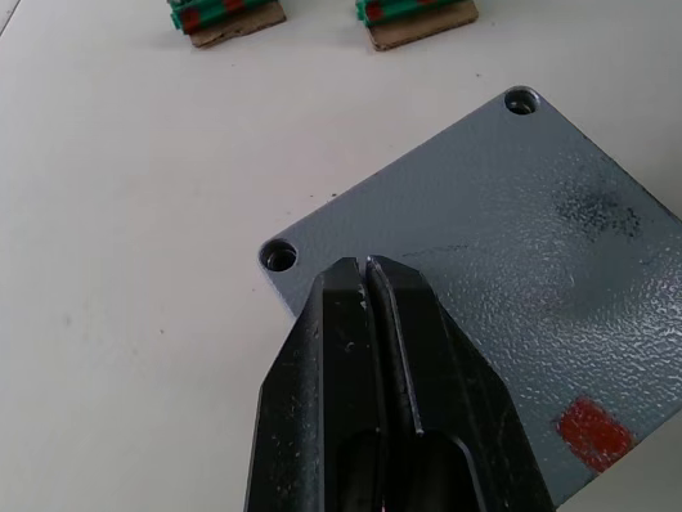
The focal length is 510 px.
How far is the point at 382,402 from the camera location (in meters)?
0.063

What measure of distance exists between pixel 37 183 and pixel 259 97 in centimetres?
9.2

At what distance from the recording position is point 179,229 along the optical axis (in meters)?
0.176

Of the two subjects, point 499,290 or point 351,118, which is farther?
point 351,118

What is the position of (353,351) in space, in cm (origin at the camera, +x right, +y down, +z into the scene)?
(0.2, 1.3, 6.7)

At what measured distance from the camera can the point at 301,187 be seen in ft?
0.591

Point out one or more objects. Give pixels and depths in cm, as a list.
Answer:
- grey lid (520, 237): 10.8 cm

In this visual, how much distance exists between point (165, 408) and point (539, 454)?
0.108 m

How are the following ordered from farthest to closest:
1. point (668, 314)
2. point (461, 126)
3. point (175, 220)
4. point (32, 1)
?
point (32, 1), point (175, 220), point (461, 126), point (668, 314)

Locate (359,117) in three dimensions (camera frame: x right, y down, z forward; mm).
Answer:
(7, -52, 190)

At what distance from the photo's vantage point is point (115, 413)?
15.4 centimetres

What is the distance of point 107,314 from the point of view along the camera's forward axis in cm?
16.6

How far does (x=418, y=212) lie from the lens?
0.112 m

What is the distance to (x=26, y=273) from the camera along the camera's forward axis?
0.569 feet

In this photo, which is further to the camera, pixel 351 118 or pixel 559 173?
pixel 351 118

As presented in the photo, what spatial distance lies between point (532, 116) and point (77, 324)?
0.151 m

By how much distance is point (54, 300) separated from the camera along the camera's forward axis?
0.169 meters

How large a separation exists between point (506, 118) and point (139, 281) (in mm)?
125
